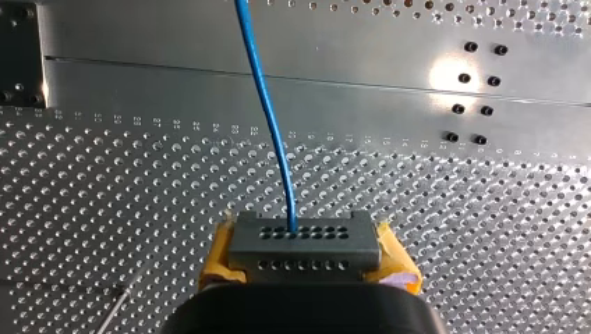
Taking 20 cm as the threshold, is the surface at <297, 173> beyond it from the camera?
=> Yes.
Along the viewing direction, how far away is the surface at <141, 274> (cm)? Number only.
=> 48.7
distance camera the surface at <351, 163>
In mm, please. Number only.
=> 449
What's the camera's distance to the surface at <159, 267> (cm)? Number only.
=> 48.5
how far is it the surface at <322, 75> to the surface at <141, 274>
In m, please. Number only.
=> 0.305
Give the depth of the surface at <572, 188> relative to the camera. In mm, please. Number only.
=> 461
